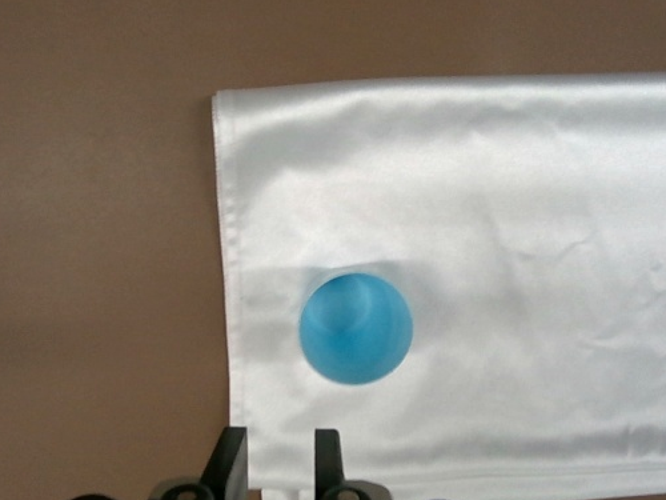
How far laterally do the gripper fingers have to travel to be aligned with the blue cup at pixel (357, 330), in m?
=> 0.046 to the right
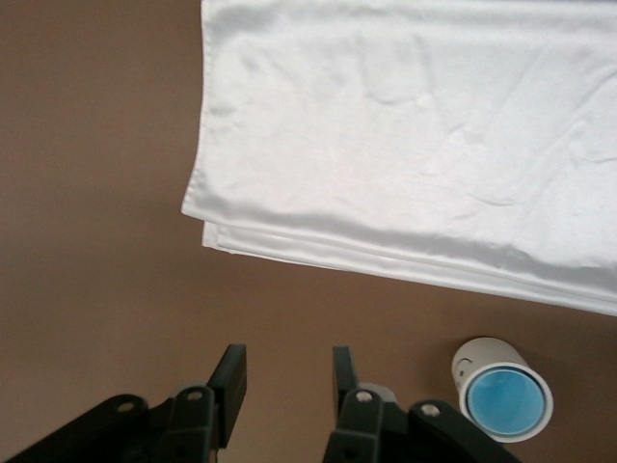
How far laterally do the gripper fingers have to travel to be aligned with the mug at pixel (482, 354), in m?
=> 0.213 to the right
